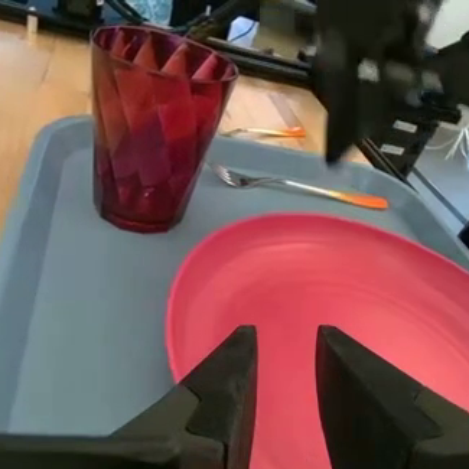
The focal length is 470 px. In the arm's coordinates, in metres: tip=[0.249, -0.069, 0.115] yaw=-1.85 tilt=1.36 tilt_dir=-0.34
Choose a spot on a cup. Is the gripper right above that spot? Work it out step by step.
Cup: pixel (165, 80)
Where the gripper would land: below the image
Offset right in the image ≈ -0.057 m
Offset up in the image ≈ 0.189 m
Image right, in the arm's axes = (cos(yaw), sin(yaw)) = (cos(-1.85), sin(-1.85)) = (-0.276, -0.961)
Image up, in the arm's axes = (-sin(yaw), cos(yaw)) = (0.961, -0.276)
Move = offset right × image right + offset up × image up = -0.057 × (-0.276, -0.961) + 0.189 × (0.961, -0.276) = (0.197, 0.003) m
New position = tip + move = (0.249, -0.069) + (0.197, 0.003) = (0.446, -0.066) m
Length of the move = √(0.197² + 0.003²) = 0.197 m
Lined up (within 0.02 m)? 0.197 ≥ 0.02, so no
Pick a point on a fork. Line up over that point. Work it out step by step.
Fork: pixel (234, 179)
Where the gripper would land: below the image
Offset right in the image ≈ 0.009 m
Offset up in the image ≈ 0.323 m
Image right, in the arm's axes = (cos(yaw), sin(yaw)) = (cos(-1.85), sin(-1.85)) = (-0.276, -0.961)
Image up, in the arm's axes = (-sin(yaw), cos(yaw)) = (0.961, -0.276)
Move = offset right × image right + offset up × image up = 0.009 × (-0.276, -0.961) + 0.323 × (0.961, -0.276) = (0.308, -0.098) m
New position = tip + move = (0.249, -0.069) + (0.308, -0.098) = (0.557, -0.167) m
Length of the move = √(0.308² + (-0.098)²) = 0.323 m
Lined up before moving (within 0.02 m)? 0.323 ≥ 0.02, so no
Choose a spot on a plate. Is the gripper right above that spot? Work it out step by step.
Plate: pixel (289, 273)
Where the gripper would land: below the image
Offset right in the image ≈ 0.052 m
Offset up in the image ≈ 0.190 m
Image right, in the arm's axes = (cos(yaw), sin(yaw)) = (cos(-1.85), sin(-1.85)) = (-0.276, -0.961)
Image up, in the arm's axes = (-sin(yaw), cos(yaw)) = (0.961, -0.276)
Move = offset right × image right + offset up × image up = 0.052 × (-0.276, -0.961) + 0.190 × (0.961, -0.276) = (0.168, -0.102) m
New position = tip + move = (0.249, -0.069) + (0.168, -0.102) = (0.417, -0.171) m
Length of the move = √(0.168² + (-0.102)²) = 0.197 m
Lined up (within 0.02 m)? 0.197 ≥ 0.02, so no
